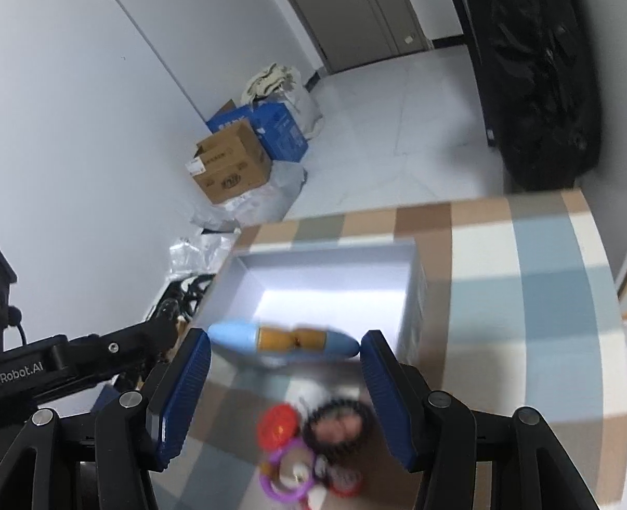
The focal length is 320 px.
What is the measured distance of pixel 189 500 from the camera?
206 mm

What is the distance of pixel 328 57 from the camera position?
2.201m

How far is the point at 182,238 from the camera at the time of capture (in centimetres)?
117.1

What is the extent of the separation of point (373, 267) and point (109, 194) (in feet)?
3.321

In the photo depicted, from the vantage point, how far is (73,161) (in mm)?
795

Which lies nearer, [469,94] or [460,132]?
[460,132]

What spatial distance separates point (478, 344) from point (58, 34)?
1384 millimetres

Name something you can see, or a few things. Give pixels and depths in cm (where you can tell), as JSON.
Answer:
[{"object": "light blue bangle", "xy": [282, 339]}, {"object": "checked tablecloth", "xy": [538, 307], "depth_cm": 20.5}, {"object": "purple ring", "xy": [283, 476]}, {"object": "cardboard carton", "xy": [234, 162], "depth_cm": 112.1}]

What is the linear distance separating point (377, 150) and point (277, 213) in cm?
49.2

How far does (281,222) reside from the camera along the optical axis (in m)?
0.432

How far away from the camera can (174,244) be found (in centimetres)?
113.3

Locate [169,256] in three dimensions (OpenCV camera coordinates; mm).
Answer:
(-547, 8, 1136)

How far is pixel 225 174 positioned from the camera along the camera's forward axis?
1.152 metres

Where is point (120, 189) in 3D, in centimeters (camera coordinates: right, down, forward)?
(-66.8, -23.1, 95.8)

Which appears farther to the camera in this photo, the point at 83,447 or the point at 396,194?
the point at 396,194

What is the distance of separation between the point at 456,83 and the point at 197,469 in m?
1.804

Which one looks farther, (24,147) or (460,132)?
(460,132)

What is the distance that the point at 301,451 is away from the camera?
0.700ft
